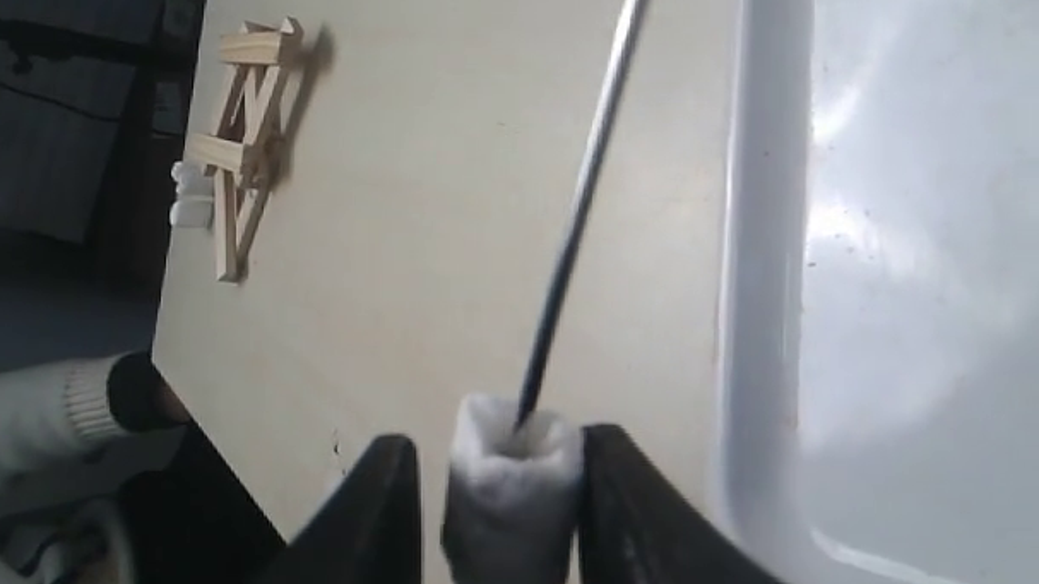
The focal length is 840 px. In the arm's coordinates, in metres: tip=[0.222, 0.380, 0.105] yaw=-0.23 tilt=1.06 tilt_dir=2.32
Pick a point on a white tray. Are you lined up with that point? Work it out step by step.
White tray: at (877, 471)
Spot straight below the gripper: (500, 503)
Error right in the image ≈ -0.014 m (measured in the arm's xy plane; from this camera angle, the point appears right of the landing spot)
Error up in the image ≈ 0.000 m
Image right, in the arm's axes = (cos(yaw), sin(yaw)) = (cos(-0.23), sin(-0.23)) = (0.974, -0.228)
Image up, in the arm's axes = (-sin(yaw), cos(yaw)) = (0.228, 0.974)
Move = error right * image right + error up * image up = -0.014 * (0.974, -0.228) + 0.000 * (0.228, 0.974) = (-0.014, 0.003) m
New position = tip + move = (0.222, 0.380) + (-0.014, 0.003) = (0.208, 0.383) m
Length of the move = sqrt((-0.014)^2 + 0.003^2) = 0.014 m
Lined up (within 0.02 m)? 0.014 < 0.02, so yes
